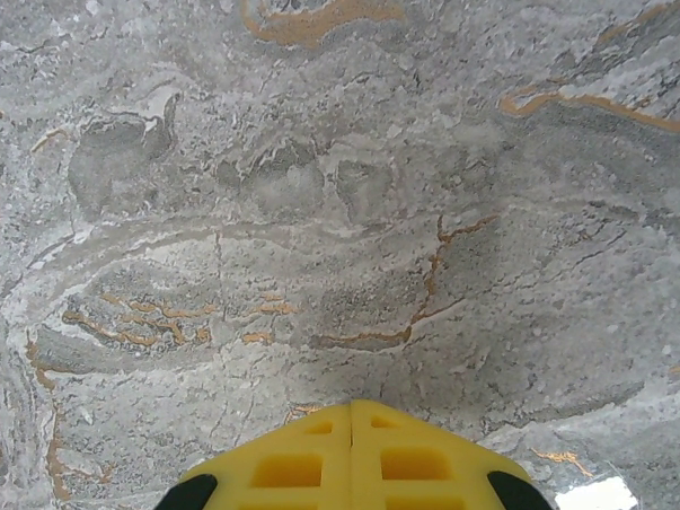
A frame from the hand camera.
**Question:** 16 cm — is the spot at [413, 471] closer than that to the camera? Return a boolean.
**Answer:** True

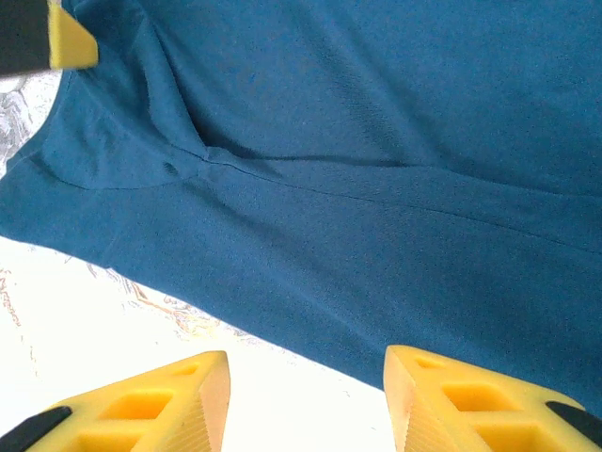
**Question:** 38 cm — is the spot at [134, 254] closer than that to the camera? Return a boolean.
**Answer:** True

